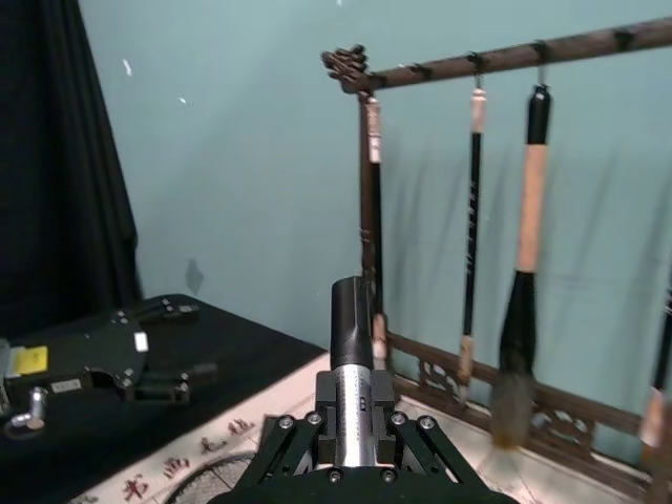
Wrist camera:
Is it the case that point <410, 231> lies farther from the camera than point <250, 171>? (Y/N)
N

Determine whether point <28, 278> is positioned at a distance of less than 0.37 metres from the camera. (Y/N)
N

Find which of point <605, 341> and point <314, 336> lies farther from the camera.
point <314, 336>

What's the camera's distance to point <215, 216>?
0.694 metres

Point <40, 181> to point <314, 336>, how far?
0.626 metres

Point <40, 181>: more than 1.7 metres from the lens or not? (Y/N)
N

